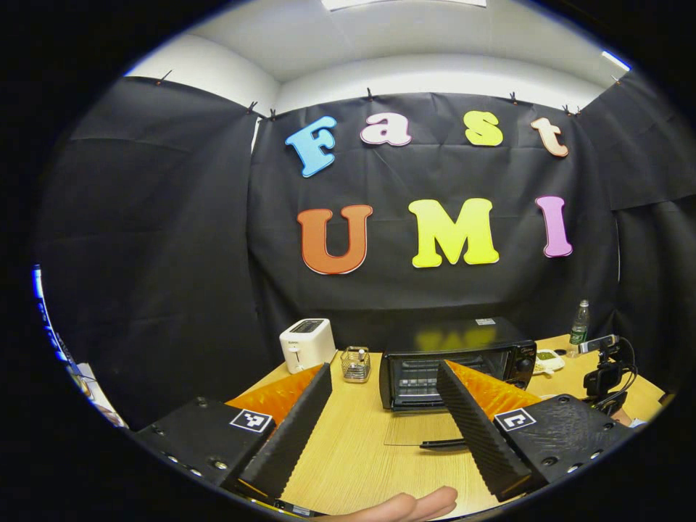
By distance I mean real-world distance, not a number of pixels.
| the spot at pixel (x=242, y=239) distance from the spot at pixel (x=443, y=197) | 867mm |
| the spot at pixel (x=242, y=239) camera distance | 952mm |
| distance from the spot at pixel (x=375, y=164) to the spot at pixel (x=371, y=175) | 65mm |
